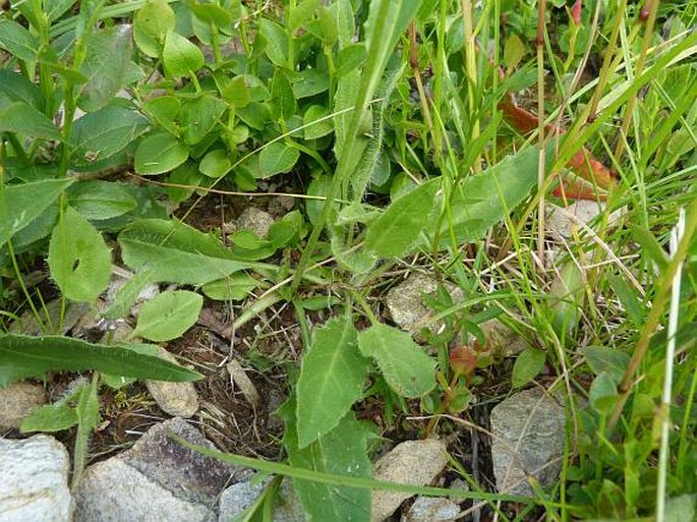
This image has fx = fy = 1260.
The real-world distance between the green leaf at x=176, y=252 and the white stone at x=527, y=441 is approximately 165 millimetres.
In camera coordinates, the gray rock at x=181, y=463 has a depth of 483 millimetres.
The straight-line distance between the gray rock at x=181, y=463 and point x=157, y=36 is 180 millimetres.
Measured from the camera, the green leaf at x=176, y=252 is 529 millimetres away.
